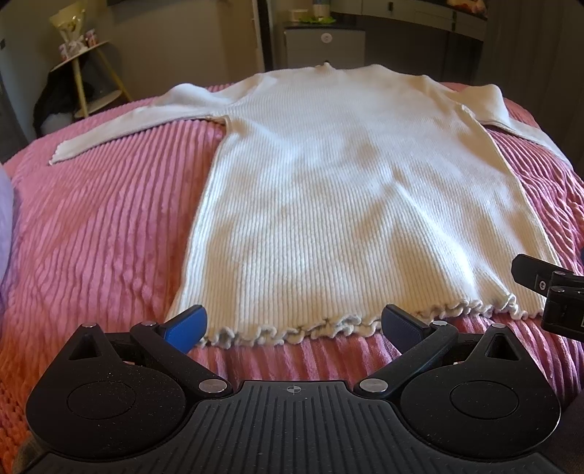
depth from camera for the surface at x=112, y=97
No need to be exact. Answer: around 1.38 m
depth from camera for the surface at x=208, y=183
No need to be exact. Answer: around 0.28 m
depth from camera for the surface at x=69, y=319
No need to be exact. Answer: around 0.20 m
